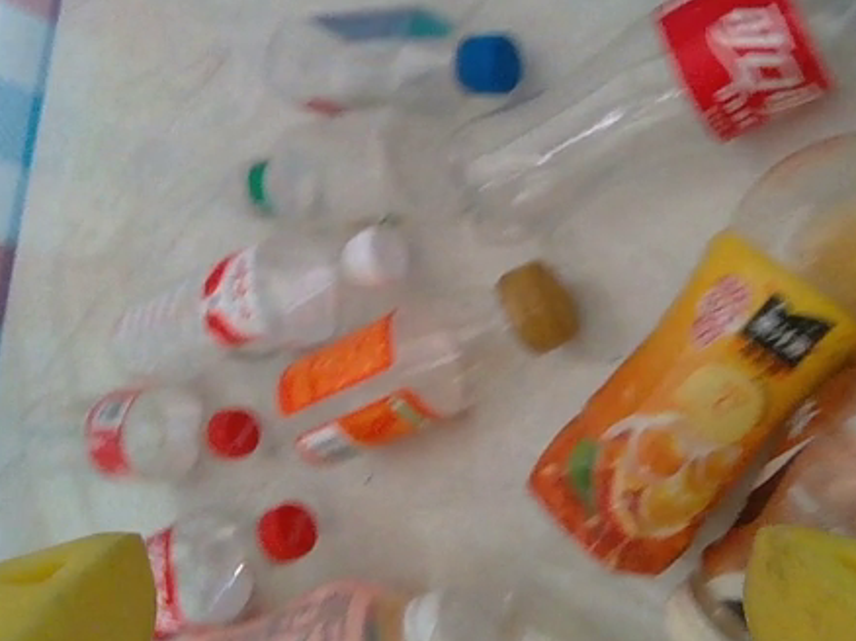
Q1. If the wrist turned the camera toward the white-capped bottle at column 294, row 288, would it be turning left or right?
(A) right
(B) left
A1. (B)

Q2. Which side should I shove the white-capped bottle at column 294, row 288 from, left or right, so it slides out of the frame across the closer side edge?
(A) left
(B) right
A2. (B)

